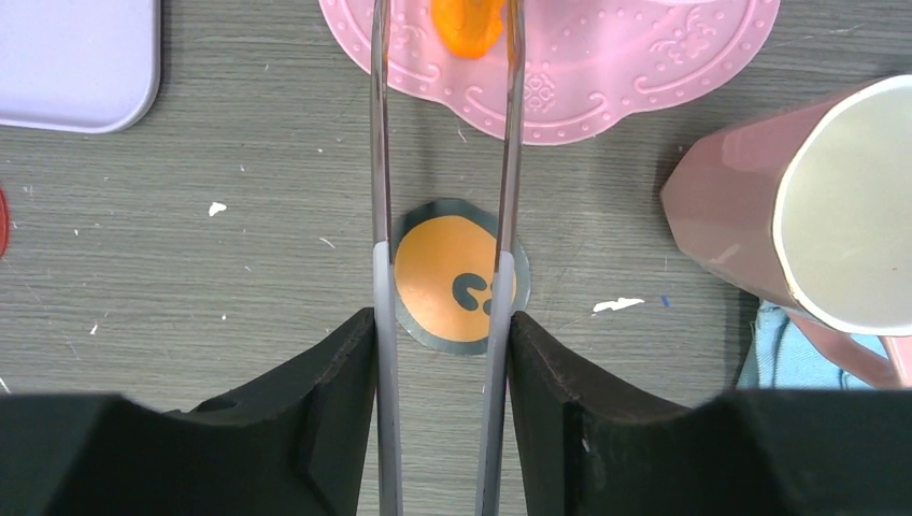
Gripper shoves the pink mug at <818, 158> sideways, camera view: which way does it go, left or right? Right.
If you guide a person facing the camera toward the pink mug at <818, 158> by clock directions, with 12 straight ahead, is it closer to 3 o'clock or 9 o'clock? 9 o'clock.
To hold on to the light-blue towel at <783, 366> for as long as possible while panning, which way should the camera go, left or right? Right.
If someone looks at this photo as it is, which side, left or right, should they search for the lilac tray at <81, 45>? Left.
